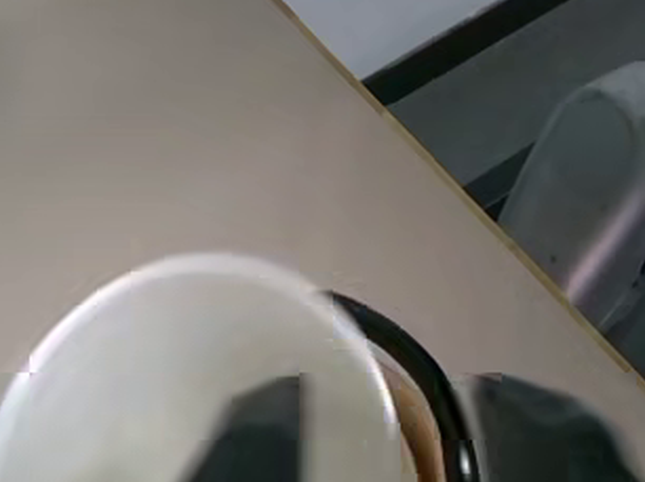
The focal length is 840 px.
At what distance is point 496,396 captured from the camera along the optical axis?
0.091 metres

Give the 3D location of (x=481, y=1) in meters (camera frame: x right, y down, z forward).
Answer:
(0.203, -0.304, 1.108)

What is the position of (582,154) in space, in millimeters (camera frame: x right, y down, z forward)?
(148, -48, 485)

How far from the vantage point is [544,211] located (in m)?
0.509

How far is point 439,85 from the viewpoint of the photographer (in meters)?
1.147

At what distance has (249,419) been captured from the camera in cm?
8.3

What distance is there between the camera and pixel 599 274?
499 millimetres

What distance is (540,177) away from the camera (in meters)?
0.510

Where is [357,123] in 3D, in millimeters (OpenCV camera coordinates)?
(14, -48, 356)

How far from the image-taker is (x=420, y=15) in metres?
1.065

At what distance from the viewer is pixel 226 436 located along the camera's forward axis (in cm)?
8.0

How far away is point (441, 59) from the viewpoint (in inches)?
44.56
